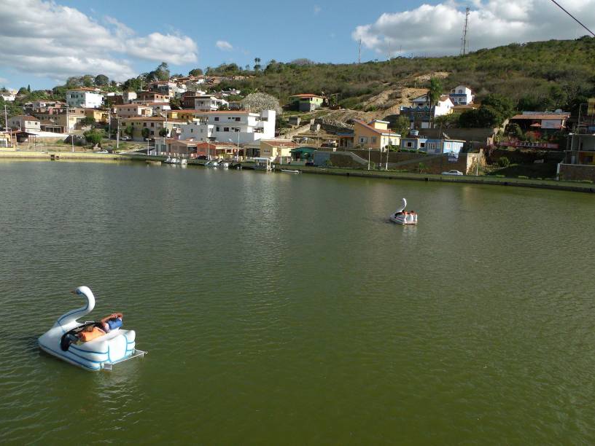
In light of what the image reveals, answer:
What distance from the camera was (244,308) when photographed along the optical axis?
1296cm

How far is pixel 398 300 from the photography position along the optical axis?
46.7ft

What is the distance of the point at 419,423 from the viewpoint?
8353 millimetres

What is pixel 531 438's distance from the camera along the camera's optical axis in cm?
812

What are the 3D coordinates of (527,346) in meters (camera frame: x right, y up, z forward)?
(5.65, -3.04, 11.48)

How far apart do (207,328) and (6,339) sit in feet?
14.5

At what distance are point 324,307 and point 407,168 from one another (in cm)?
4788

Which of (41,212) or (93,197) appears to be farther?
(93,197)

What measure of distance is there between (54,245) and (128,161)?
55.7 metres

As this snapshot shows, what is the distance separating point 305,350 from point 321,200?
25416 millimetres

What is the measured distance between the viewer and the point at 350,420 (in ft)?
27.4

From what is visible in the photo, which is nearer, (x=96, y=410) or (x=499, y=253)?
(x=96, y=410)

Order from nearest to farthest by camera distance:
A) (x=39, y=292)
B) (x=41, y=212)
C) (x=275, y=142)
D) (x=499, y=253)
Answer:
(x=39, y=292), (x=499, y=253), (x=41, y=212), (x=275, y=142)

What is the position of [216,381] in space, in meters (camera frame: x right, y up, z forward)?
(-1.62, -3.17, 9.33)

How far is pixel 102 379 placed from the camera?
932 cm

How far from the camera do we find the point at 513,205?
118ft

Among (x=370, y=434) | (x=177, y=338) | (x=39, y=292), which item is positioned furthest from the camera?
(x=39, y=292)

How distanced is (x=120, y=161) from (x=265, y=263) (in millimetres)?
59436

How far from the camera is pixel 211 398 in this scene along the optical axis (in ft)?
28.8

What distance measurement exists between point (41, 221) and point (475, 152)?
4939 centimetres

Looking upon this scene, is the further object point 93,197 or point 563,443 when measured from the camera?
point 93,197

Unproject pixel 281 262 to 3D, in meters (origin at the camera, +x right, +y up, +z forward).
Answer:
(-0.59, -1.50, 17.64)

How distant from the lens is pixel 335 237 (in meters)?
22.5
